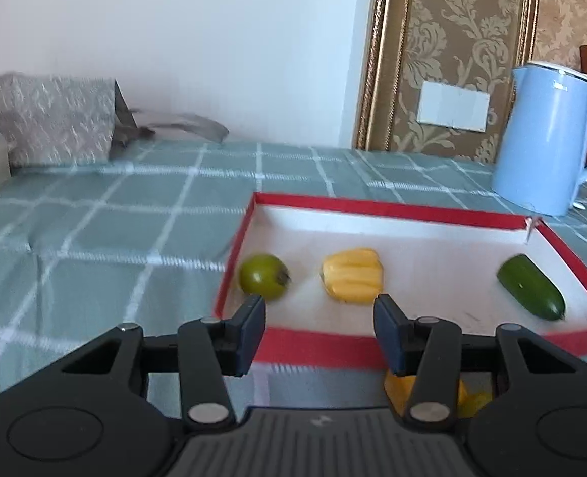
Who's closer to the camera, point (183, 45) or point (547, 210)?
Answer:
point (547, 210)
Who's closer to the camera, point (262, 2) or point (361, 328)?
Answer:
point (361, 328)
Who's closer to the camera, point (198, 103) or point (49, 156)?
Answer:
point (49, 156)
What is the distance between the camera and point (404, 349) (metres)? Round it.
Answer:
0.10
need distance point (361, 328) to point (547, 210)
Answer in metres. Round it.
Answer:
0.43
